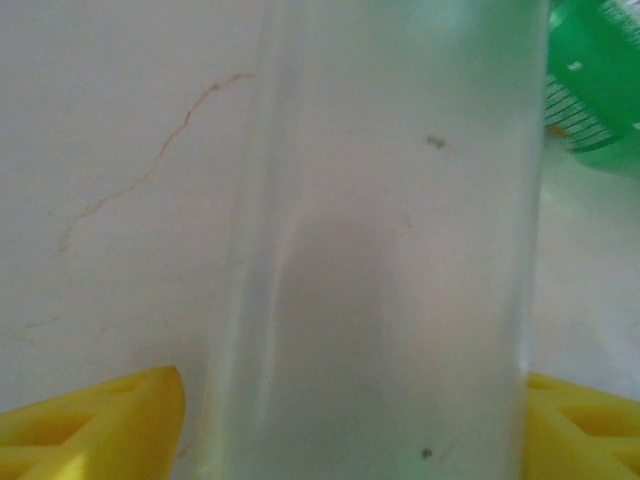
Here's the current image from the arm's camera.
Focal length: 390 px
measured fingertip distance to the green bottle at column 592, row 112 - 3.6 in
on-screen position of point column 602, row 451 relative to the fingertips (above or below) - below
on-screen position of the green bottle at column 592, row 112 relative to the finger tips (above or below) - above
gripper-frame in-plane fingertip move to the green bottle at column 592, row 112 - right by 2.5 in and up by 2.3 in
